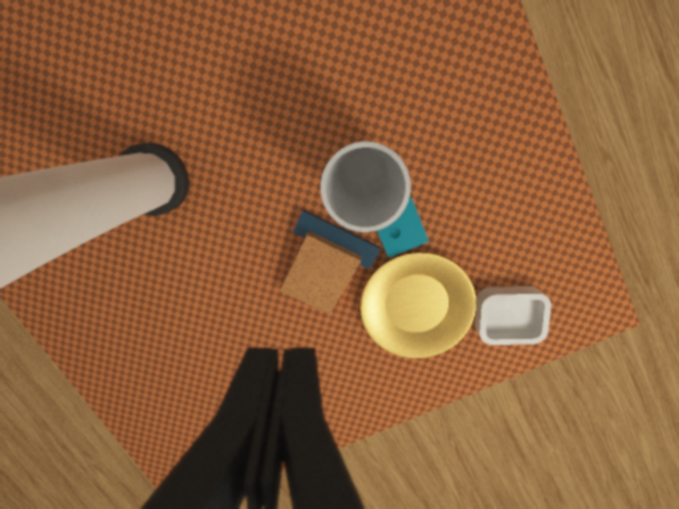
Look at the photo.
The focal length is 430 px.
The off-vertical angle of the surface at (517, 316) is 90 deg.
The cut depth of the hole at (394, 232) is 0.2 inches.
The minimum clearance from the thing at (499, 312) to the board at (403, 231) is 4.1 inches.
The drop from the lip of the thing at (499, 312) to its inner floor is 0.8 inches.
